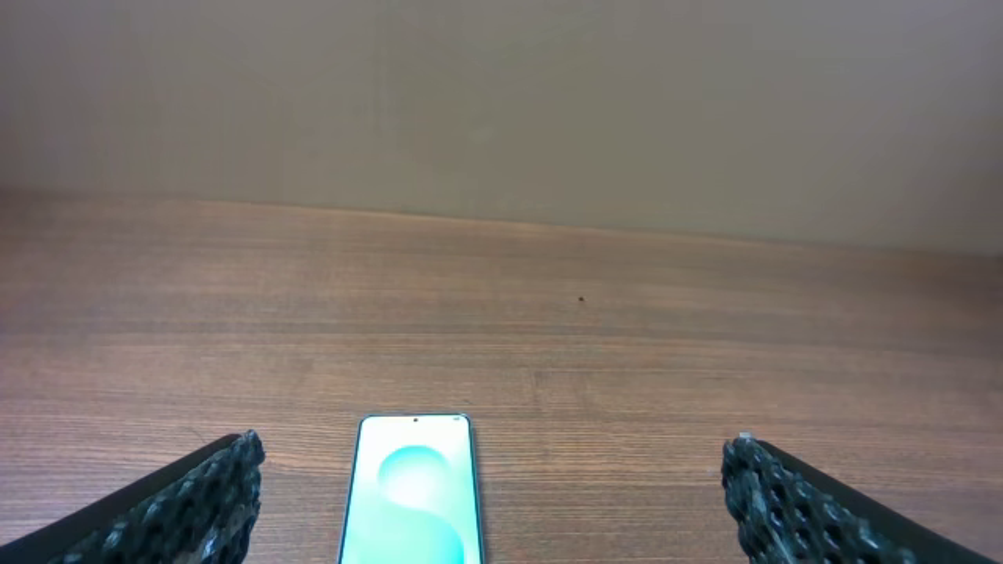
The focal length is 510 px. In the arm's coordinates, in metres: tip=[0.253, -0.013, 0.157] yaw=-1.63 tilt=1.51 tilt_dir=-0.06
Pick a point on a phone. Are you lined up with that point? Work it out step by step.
Phone: pixel (412, 509)
Spot straight below the gripper: below the picture
Error right in the picture: about -0.029 m
Error up in the picture: about 0.105 m
Picture right, in the arm's axes = (cos(yaw), sin(yaw)) = (cos(-1.63), sin(-1.63)) = (-0.059, -0.998)
Picture up, in the arm's axes = (-sin(yaw), cos(yaw)) = (0.998, -0.059)
Move = error right * picture right + error up * picture up = -0.029 * (-0.059, -0.998) + 0.105 * (0.998, -0.059) = (0.107, 0.023) m
Goal = tip + move = (0.253, -0.013) + (0.107, 0.023) = (0.360, 0.010) m
Length of the move = sqrt(0.107^2 + 0.023^2) = 0.109 m
Lined up (within 0.02 m)? 0.109 >= 0.02, so no
